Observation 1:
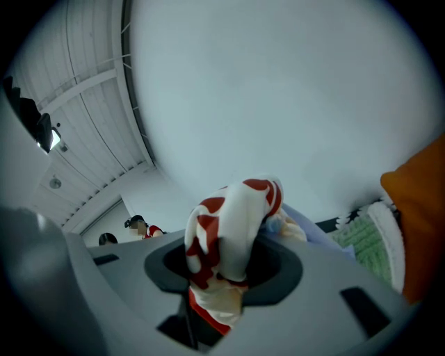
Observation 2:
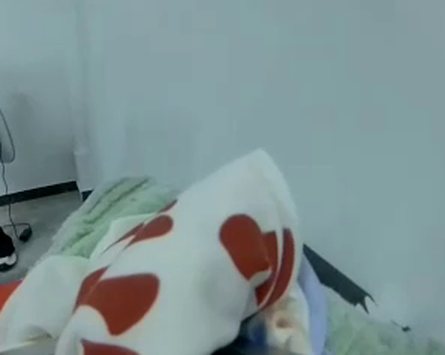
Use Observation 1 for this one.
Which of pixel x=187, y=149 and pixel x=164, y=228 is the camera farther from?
pixel x=164, y=228
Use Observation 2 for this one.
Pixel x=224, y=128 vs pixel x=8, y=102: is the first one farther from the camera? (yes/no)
No.
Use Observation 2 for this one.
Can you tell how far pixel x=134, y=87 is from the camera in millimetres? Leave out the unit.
591
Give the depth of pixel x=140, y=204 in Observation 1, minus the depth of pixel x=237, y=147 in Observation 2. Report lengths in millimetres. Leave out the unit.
1143
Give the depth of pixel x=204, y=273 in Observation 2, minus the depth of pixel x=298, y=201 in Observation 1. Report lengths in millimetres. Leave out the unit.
-241
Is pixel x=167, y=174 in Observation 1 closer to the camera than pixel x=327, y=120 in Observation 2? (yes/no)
No.
